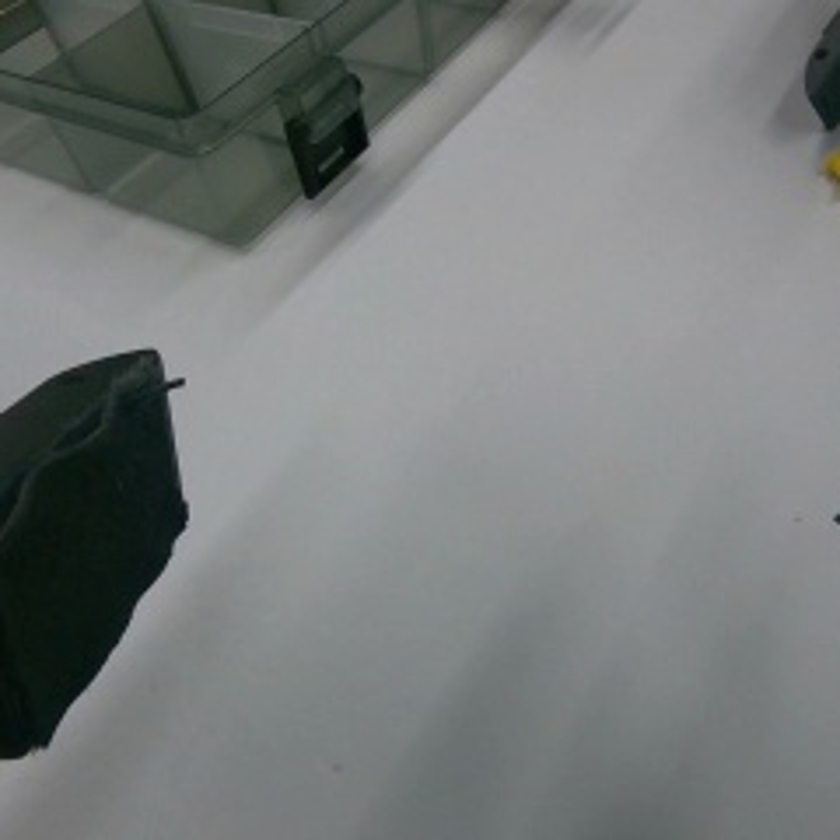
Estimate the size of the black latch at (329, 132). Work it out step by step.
Actual size: about 2.9 cm
Endpoints: (314, 70), (340, 172)
Size in pixels = sqrt((340 - 314)^2 + (172 - 70)^2) = 105 px
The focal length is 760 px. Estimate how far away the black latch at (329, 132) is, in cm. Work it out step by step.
Depth = focal length * actual size / size in pixels = 760 * 2.9 / 105 = 21.0 cm
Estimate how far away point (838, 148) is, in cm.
21.1
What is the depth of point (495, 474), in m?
0.161
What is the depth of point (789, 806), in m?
0.117
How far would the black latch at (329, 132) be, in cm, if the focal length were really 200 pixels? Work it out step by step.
Depth = focal length * actual size / size in pixels = 200 * 2.9 / 105 = 5.5 cm
